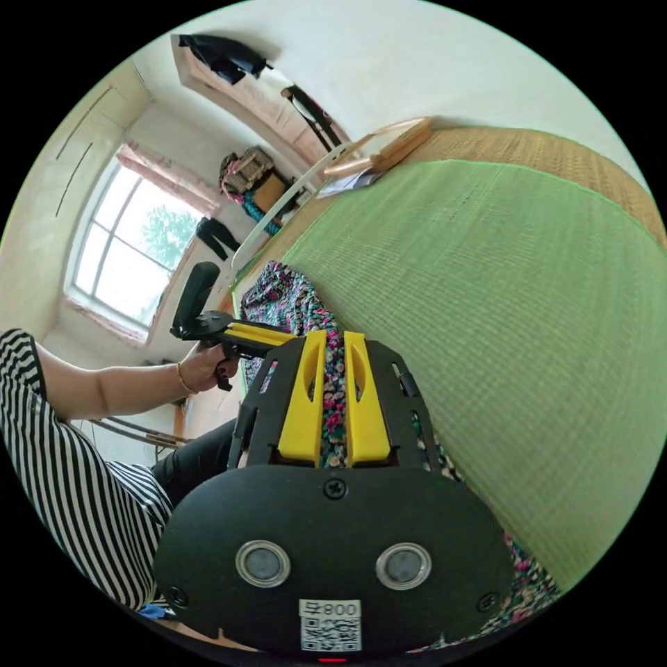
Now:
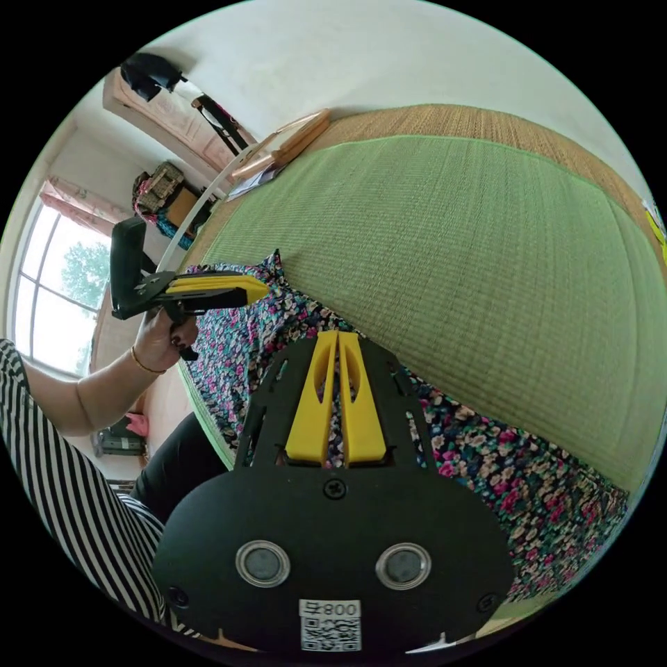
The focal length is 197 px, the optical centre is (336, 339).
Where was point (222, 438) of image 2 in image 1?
hidden
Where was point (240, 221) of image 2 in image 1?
[329, 225]
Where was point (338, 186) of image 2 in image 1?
[448, 213]
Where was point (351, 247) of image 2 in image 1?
[460, 303]
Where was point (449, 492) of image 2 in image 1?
on the gripper
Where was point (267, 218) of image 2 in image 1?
[360, 231]
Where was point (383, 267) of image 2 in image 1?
[494, 345]
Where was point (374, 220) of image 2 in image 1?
[492, 275]
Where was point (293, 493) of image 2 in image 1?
on the gripper
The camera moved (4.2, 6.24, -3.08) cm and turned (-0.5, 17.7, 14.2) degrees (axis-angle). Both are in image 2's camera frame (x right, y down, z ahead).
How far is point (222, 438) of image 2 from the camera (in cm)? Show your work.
In image 1: hidden, so can't triangulate
Depth ≈ 26.3 cm
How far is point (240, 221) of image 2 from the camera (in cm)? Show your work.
In image 1: (329, 225)
Lens distortion: too large to triangulate
Depth ≈ 49.3 cm
